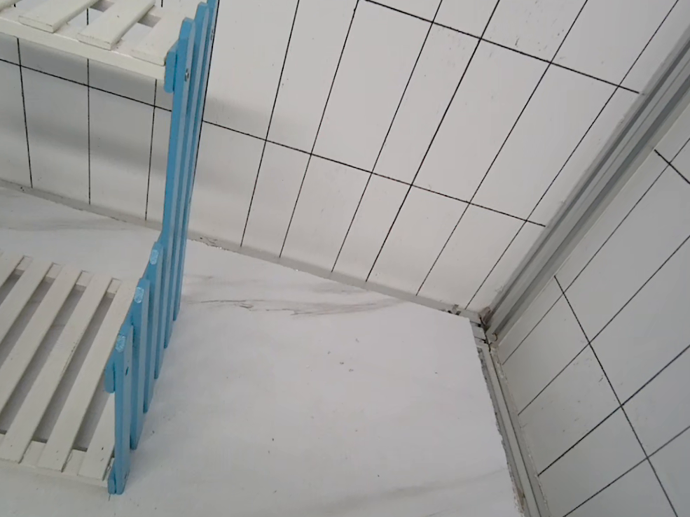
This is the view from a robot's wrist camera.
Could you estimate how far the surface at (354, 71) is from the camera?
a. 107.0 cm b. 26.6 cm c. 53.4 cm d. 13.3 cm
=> c
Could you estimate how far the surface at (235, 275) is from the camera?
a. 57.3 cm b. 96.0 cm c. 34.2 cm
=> a
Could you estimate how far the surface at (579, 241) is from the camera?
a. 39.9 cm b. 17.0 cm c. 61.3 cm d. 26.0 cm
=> c
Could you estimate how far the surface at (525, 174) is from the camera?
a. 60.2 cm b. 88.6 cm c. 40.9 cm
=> a
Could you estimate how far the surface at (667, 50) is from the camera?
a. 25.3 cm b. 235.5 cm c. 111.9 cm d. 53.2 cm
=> d
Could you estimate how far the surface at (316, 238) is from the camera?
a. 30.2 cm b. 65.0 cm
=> b
